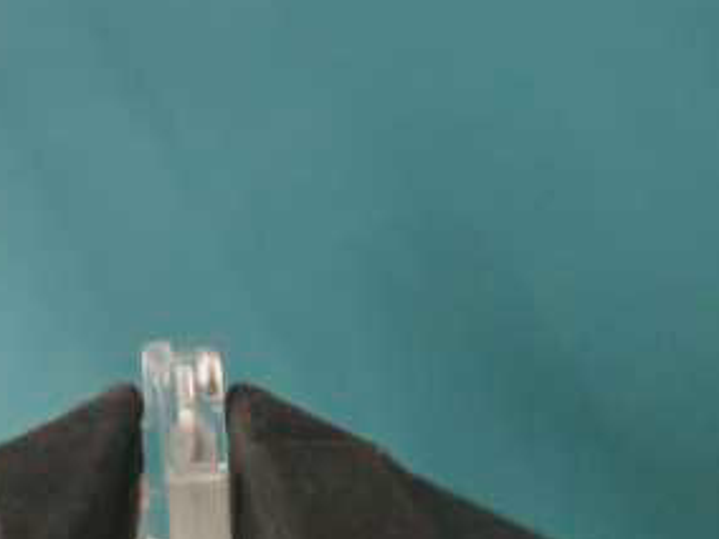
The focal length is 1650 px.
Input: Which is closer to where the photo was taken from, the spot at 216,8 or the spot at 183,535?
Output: The spot at 183,535
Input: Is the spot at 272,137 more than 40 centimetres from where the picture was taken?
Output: No
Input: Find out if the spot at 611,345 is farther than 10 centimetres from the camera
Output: Yes
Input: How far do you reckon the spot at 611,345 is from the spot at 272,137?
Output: 6.3 centimetres
